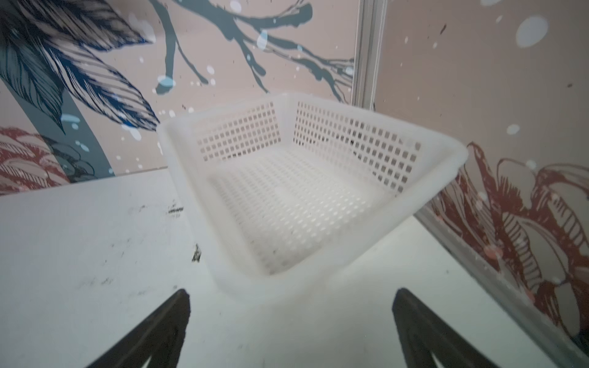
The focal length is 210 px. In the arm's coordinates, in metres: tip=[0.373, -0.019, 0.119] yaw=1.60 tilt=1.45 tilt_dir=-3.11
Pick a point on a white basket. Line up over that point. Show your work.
White basket: pixel (303, 174)
Spot straight below the gripper: below the picture
Error right in the picture ≈ 0.019 m
Error up in the picture ≈ 0.259 m
Picture right, in the arm's axes = (cos(yaw), sin(yaw)) = (cos(1.60), sin(1.60)) = (-0.029, 1.000)
Picture up, in the arm's axes = (-sin(yaw), cos(yaw)) = (-1.000, -0.029)
Move = error right * picture right + error up * picture up = 0.019 * (-0.029, 1.000) + 0.259 * (-1.000, -0.029) = (-0.260, 0.011) m
New position = tip + move = (0.373, -0.019) + (-0.260, 0.011) = (0.113, -0.008) m
Length of the move = sqrt((-0.260)^2 + 0.011^2) = 0.260 m
Already lined up (within 0.02 m)? 0.260 >= 0.02, so no
